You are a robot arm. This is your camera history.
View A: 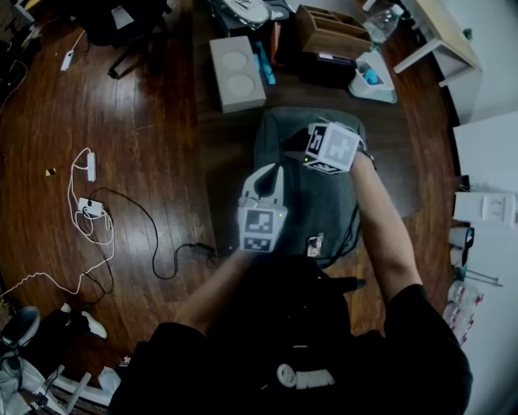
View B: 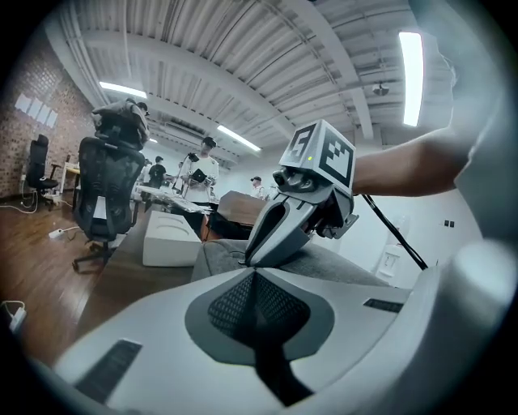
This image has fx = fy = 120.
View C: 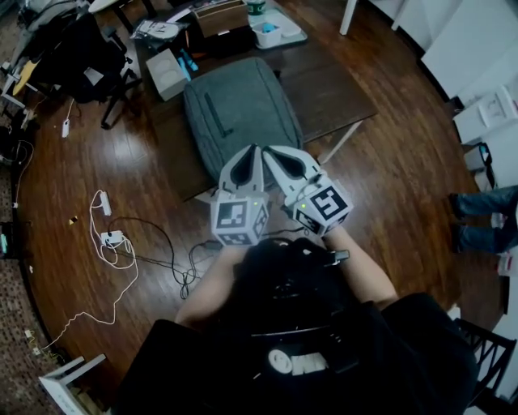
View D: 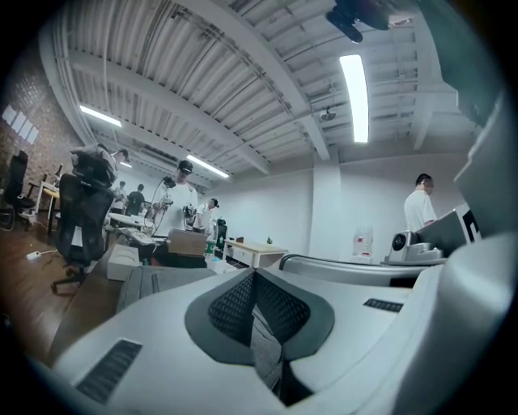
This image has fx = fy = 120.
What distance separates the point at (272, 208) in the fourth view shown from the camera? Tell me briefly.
About 3.14 metres.
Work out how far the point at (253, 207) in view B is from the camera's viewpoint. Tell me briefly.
0.51 metres from the camera.
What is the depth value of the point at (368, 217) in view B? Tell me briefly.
The depth is 1.68 metres.
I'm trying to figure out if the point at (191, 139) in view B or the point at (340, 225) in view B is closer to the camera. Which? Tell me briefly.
It looks like the point at (340, 225) in view B is nearer.
